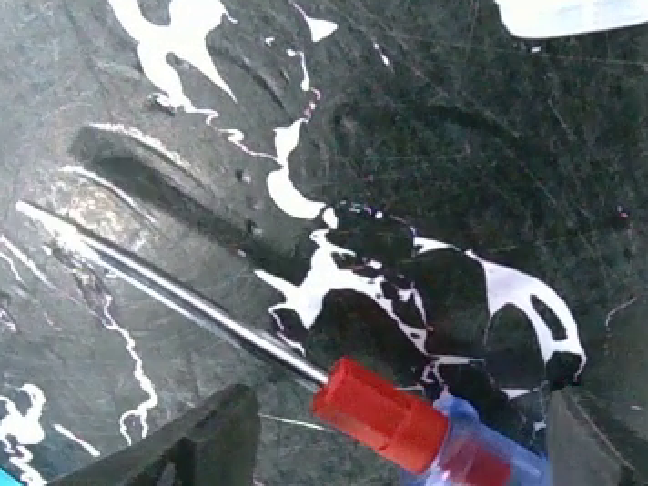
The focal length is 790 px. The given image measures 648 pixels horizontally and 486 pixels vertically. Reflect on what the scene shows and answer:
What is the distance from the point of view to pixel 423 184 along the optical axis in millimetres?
125

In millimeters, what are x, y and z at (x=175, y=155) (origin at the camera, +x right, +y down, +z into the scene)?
(-23, -14, 132)

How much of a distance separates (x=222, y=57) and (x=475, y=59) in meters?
0.037

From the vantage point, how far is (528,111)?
0.114 metres

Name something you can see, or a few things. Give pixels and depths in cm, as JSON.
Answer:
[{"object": "screwdriver", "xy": [437, 437], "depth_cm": 13.6}]

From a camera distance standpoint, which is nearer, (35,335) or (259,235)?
(259,235)

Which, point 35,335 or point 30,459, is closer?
point 35,335

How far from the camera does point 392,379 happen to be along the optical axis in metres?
0.150

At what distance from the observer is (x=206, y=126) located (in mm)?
128

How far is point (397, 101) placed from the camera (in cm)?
11.8

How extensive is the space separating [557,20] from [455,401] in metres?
0.078

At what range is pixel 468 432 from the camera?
0.454 ft

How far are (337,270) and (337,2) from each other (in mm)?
46

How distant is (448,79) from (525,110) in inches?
0.47

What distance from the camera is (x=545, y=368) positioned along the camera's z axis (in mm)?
140

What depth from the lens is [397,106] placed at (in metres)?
0.118

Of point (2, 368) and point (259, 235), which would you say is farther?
point (2, 368)

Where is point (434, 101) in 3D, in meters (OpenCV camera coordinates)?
(0.016, -0.021, 0.117)
